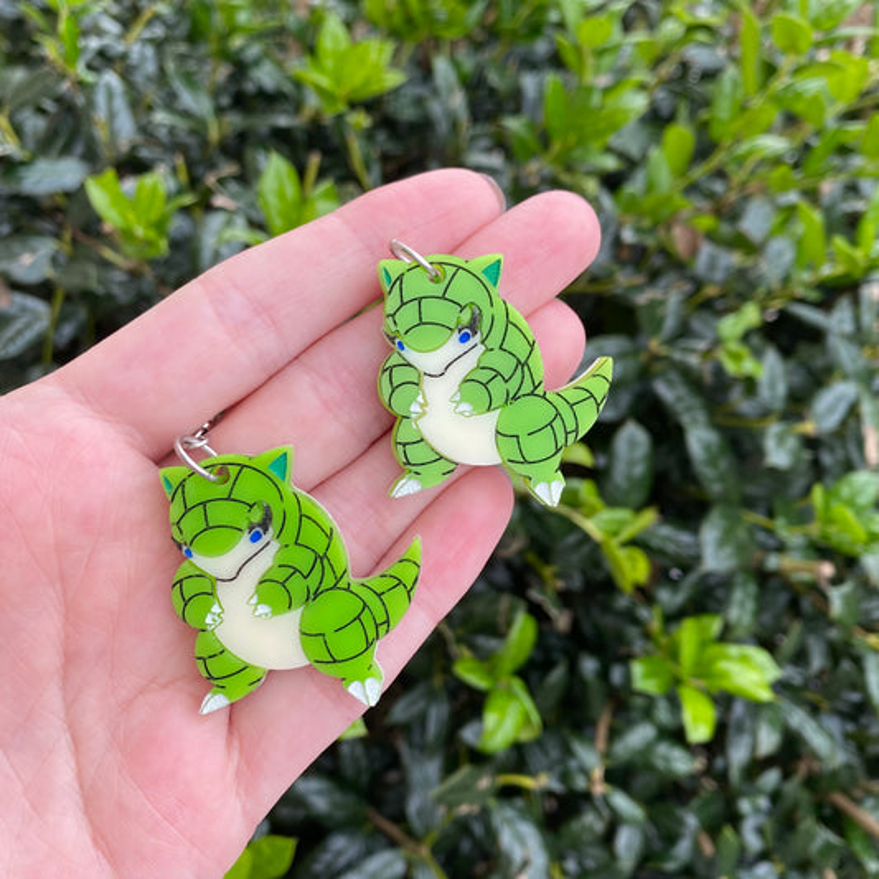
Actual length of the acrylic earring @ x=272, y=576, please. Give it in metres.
0.049
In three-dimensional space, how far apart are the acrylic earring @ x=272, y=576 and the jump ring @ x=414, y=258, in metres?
0.055
